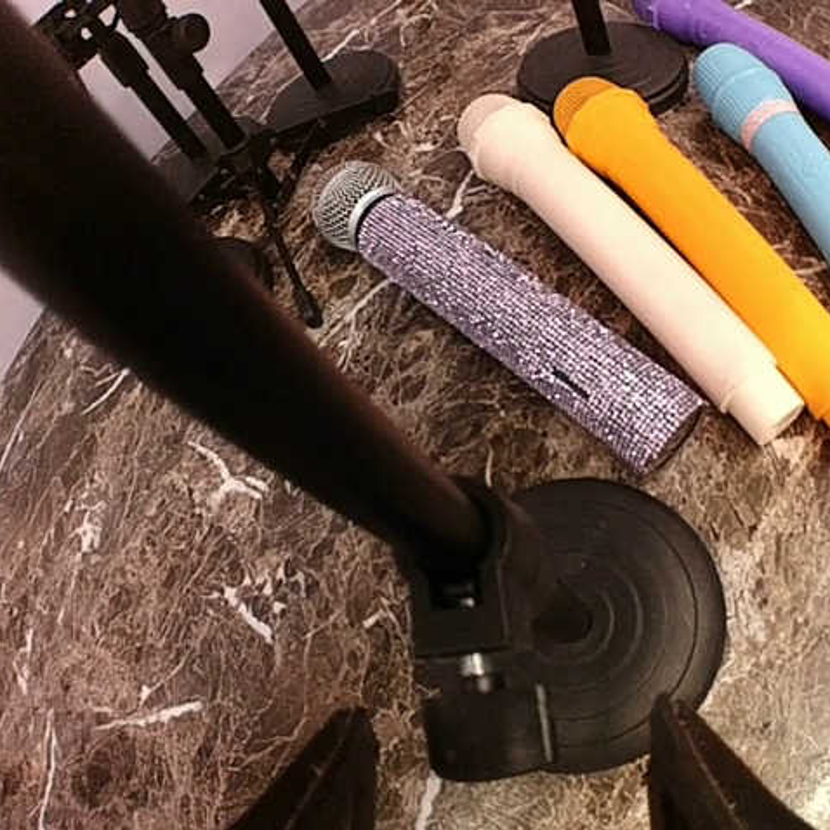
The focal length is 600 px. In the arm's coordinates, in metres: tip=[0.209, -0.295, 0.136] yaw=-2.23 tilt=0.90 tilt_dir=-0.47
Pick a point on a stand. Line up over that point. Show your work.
Stand: at (634, 56)
Where the gripper would land: (512, 734)
Gap right in the picture ~ 0.063 m
Gap up in the picture ~ 0.351 m
Picture right, in the arm's axes = (cos(yaw), sin(yaw)) = (cos(-2.23), sin(-2.23)) = (-0.612, -0.790)
Picture up, in the arm's axes = (-sin(yaw), cos(yaw)) = (0.790, -0.612)
Move = gap right * picture right + gap up * picture up = 0.063 * (-0.612, -0.790) + 0.351 * (0.790, -0.612) = (0.239, -0.265) m
New position = tip + move = (0.209, -0.295) + (0.239, -0.265) = (0.448, -0.560) m
Distance to move = sqrt(0.239**2 + (-0.265)**2) = 0.357 m
Lined up already (within 0.02 m)? 0.357 >= 0.02, so no
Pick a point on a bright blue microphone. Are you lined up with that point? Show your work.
Bright blue microphone: at (752, 108)
Where the gripper would land: (512, 734)
Gap right in the picture ~ 0.112 m
Gap up in the picture ~ 0.260 m
Picture right, in the arm's axes = (cos(yaw), sin(yaw)) = (cos(-2.23), sin(-2.23)) = (-0.612, -0.790)
Picture up, in the arm's axes = (-sin(yaw), cos(yaw)) = (0.790, -0.612)
Move = gap right * picture right + gap up * picture up = 0.112 * (-0.612, -0.790) + 0.260 * (0.790, -0.612) = (0.137, -0.248) m
New position = tip + move = (0.209, -0.295) + (0.137, -0.248) = (0.346, -0.543) m
Distance to move = sqrt(0.137**2 + (-0.248)**2) = 0.283 m
Lined up (within 0.02 m)? 0.283 >= 0.02, so no
